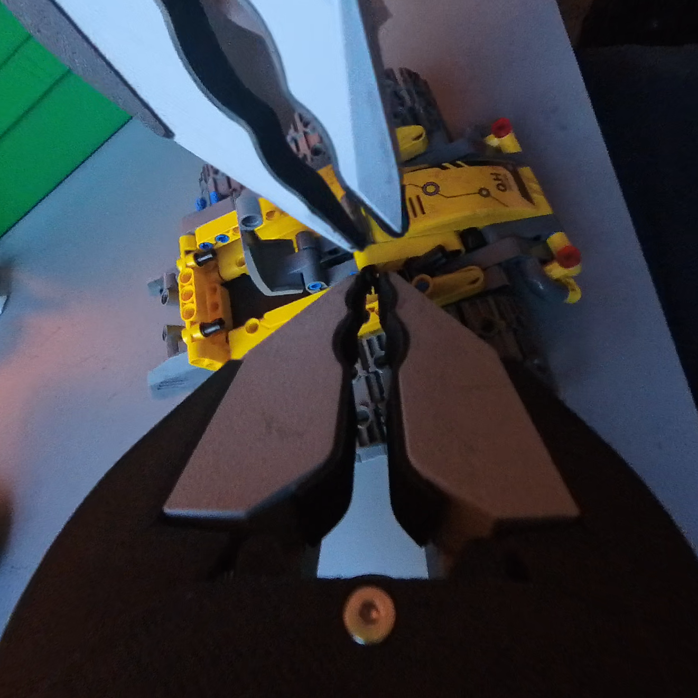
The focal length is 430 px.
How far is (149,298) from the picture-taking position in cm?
27.9

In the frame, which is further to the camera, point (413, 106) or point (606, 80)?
point (606, 80)

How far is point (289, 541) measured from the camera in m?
0.07

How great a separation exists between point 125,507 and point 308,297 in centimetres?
10.5

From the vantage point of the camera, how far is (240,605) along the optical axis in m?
0.05

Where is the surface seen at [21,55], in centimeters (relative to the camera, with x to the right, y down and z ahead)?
(-20.3, -18.4, 26.4)

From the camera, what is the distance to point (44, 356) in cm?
31.2

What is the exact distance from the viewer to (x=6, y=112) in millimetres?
288

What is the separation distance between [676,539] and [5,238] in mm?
470

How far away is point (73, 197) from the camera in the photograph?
34.1cm

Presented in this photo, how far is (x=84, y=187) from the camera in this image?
1.104 ft

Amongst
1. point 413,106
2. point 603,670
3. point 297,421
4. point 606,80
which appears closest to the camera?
point 603,670

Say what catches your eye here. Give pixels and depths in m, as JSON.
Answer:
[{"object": "yellow brick-built tracked vehicle", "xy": [471, 206], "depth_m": 0.145}, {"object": "smooth pale table", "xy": [86, 228], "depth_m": 0.324}]

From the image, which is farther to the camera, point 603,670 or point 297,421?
point 297,421

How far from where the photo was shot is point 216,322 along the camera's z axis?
0.556 feet

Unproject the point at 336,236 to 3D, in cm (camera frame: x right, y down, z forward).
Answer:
(-0.4, -3.7, 13.4)

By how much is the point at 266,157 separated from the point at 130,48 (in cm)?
4.1
